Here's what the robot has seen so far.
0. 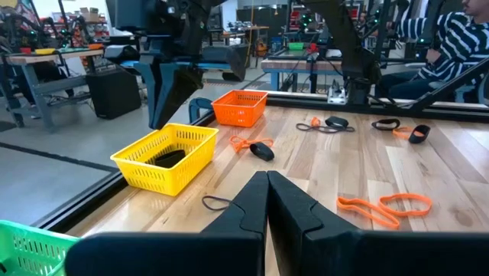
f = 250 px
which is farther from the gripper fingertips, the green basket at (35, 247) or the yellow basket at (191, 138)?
the yellow basket

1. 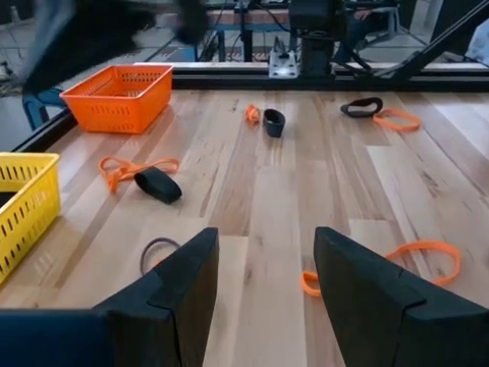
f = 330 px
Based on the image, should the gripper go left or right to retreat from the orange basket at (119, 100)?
right

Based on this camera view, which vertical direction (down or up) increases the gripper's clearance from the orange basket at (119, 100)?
down

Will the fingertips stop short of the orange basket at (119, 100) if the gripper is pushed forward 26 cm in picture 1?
yes

